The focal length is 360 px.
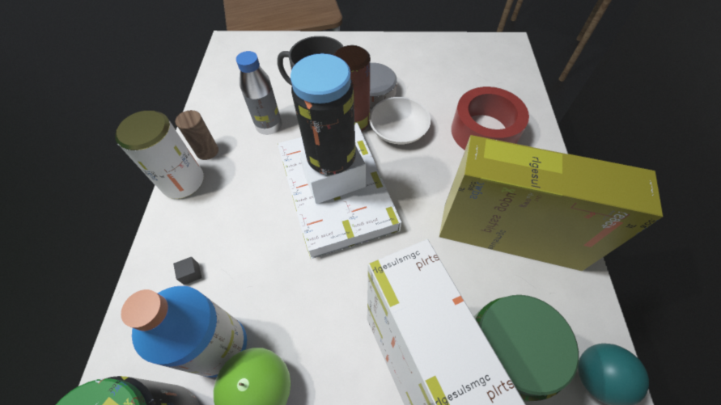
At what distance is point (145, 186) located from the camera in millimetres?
1546

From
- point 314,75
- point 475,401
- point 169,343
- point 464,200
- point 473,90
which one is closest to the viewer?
point 475,401

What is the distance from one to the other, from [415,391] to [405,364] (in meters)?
0.02

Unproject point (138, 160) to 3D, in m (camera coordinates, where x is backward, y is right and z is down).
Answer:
(-0.457, -0.282, -0.053)

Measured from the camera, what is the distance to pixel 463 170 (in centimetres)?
39.2

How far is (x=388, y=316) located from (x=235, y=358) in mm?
188

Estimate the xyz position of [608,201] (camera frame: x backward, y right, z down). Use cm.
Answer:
(-35.3, 24.4, -0.1)

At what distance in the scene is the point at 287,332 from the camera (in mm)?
440

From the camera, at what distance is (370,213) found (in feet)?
1.61

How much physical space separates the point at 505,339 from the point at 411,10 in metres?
2.28

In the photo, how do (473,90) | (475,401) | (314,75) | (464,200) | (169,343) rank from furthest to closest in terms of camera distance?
(473,90), (464,200), (314,75), (169,343), (475,401)

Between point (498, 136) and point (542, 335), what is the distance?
0.31m

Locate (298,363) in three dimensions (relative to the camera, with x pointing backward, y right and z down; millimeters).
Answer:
(-422, -73, 189)

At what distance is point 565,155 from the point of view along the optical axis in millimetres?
383

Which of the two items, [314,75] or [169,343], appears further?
[314,75]

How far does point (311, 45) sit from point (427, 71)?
228 mm

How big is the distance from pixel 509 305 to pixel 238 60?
1.493 ft

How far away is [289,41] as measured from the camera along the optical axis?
2.399 feet

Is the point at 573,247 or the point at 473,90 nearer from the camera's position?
the point at 573,247

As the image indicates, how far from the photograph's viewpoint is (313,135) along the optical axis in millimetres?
392

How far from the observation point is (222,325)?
1.186 ft

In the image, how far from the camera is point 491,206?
40.7 cm
